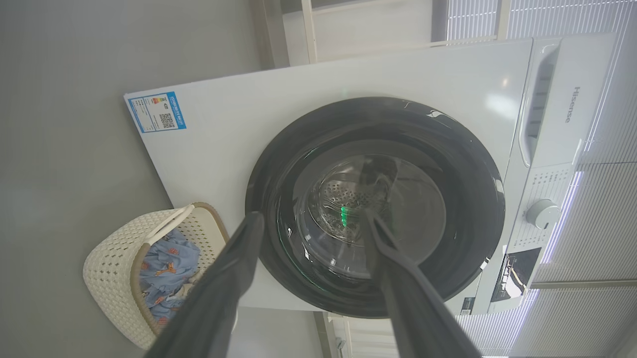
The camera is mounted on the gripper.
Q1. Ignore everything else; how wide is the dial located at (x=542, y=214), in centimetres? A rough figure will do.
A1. Looks like 5 cm.

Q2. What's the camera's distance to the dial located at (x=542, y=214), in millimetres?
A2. Depth: 412 mm.

